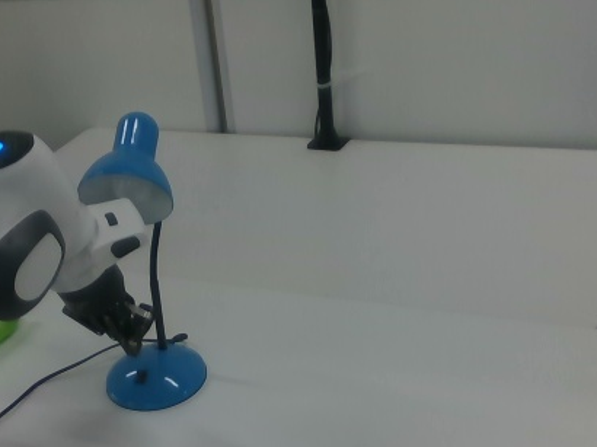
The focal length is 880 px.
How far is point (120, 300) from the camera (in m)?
1.008
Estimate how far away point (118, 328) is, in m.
1.050
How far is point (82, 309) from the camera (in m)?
0.993
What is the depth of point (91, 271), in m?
0.945
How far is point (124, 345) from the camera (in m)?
1.100
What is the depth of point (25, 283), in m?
0.838
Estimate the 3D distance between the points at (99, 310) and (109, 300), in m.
0.016
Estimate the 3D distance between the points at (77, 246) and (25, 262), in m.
0.096
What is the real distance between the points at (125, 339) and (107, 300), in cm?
9.9
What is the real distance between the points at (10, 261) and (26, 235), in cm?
3.2
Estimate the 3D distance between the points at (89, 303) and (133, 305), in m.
0.062
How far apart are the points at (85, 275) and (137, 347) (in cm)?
18.1
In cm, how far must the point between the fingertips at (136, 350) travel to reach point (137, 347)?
2.4
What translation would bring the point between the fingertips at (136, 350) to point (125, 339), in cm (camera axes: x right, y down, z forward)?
-0.8, -1.4, -4.5
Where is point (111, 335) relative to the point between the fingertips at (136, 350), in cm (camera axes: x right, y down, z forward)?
-2.6, -1.9, -4.0
